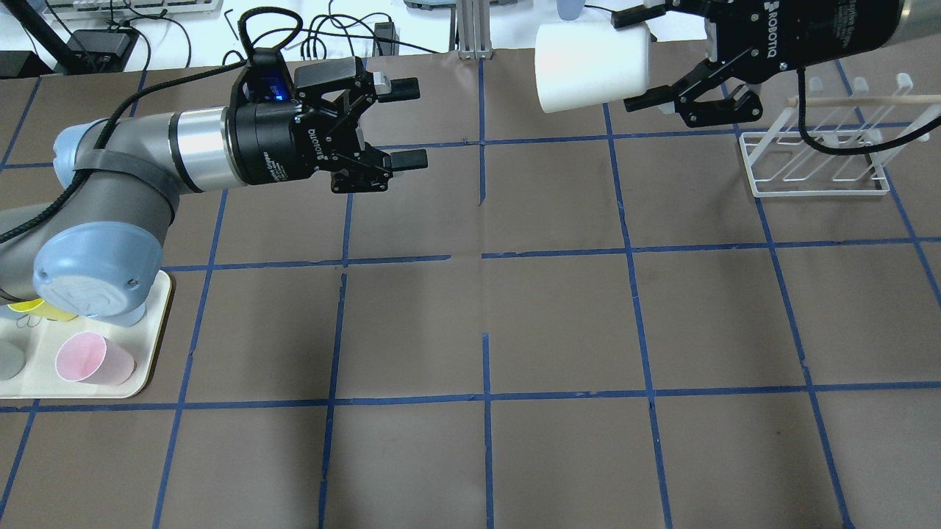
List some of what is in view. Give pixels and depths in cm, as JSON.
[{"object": "blue cup on desk", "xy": [567, 9], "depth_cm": 117.9}, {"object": "pink plastic cup", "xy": [85, 356], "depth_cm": 80.5}, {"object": "aluminium frame post", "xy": [474, 16], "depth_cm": 97.1}, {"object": "grey plastic cup", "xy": [12, 352], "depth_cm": 82.7}]
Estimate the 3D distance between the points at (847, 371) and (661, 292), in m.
0.288
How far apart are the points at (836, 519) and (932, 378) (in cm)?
27.0
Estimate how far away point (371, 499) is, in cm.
73.7
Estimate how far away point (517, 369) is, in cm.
79.8
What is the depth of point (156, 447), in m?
0.780
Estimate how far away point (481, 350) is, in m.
0.815
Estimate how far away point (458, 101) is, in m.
1.032
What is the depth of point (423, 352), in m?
0.824
